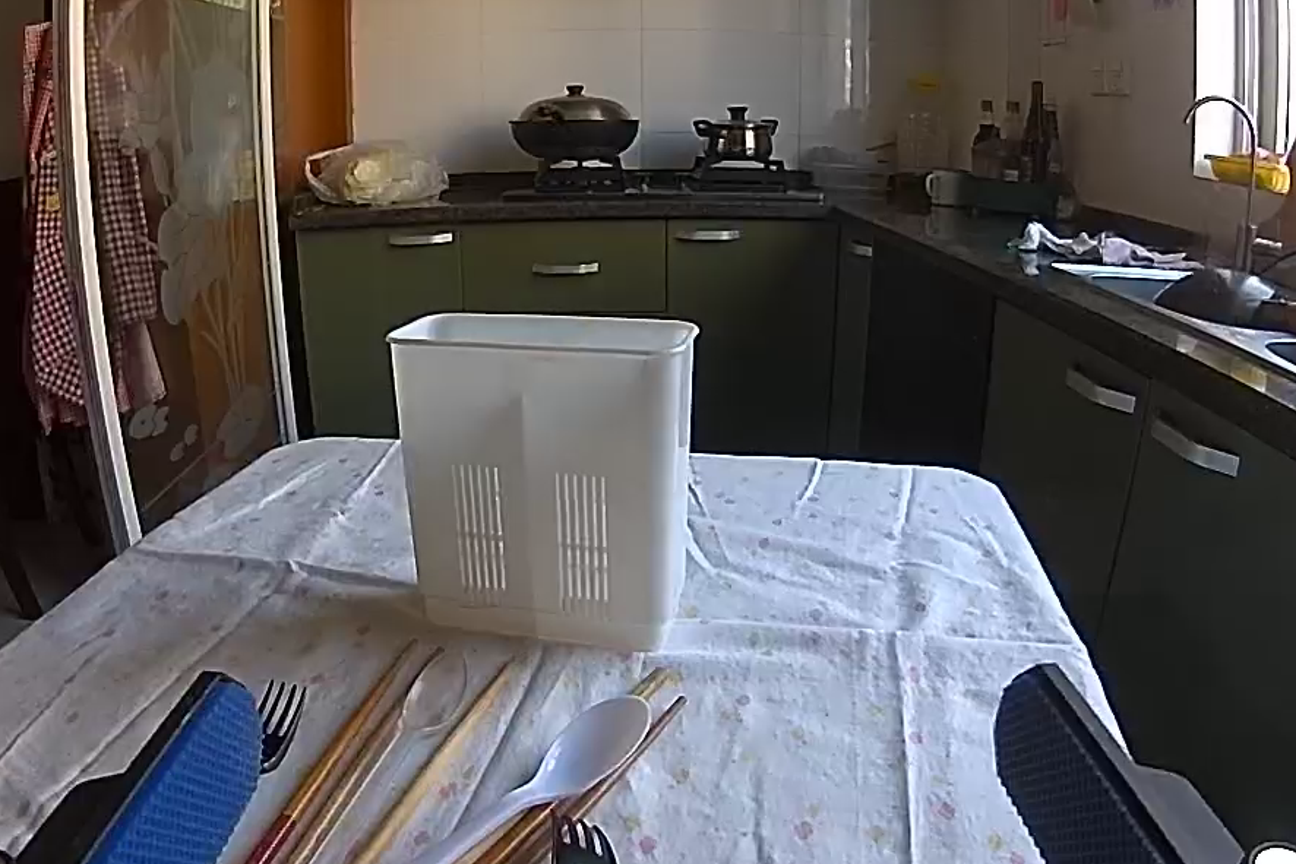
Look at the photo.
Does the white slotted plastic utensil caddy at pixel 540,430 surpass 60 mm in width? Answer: yes
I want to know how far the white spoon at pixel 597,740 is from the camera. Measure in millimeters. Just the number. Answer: 360
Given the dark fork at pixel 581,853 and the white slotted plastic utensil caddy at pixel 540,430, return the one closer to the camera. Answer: dark fork
